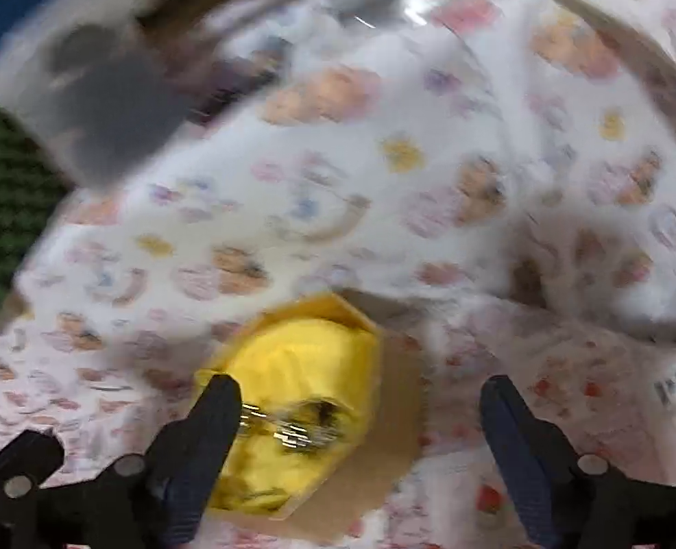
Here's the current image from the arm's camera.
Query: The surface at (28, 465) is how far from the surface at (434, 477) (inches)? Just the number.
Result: 7.2
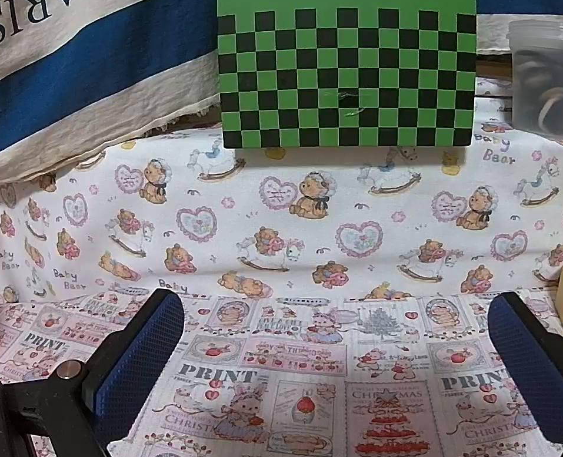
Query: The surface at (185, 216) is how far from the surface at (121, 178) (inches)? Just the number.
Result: 2.7
